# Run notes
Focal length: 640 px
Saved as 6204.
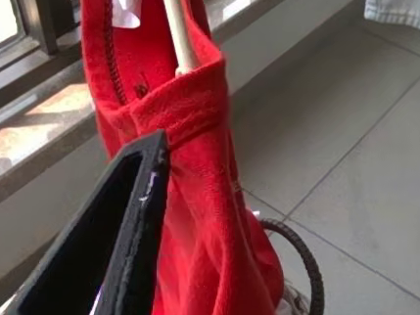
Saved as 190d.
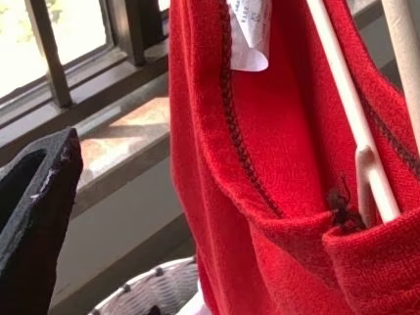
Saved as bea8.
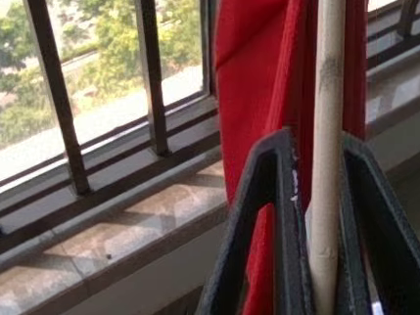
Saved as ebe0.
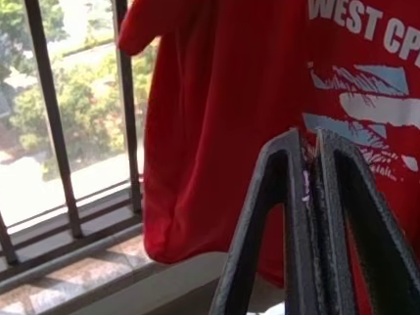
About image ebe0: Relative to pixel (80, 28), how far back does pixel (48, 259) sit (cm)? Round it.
Roughly 19cm.

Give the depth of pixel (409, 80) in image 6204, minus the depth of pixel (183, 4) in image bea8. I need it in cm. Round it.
45cm.

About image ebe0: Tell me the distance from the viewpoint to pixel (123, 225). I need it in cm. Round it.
Roughly 110cm.

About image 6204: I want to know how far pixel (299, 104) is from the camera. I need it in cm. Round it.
Roughly 112cm.

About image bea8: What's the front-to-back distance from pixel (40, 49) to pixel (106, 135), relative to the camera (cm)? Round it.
Roughly 16cm.

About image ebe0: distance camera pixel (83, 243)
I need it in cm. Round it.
Roughly 107cm.

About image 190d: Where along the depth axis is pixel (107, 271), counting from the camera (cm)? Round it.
Roughly 80cm.

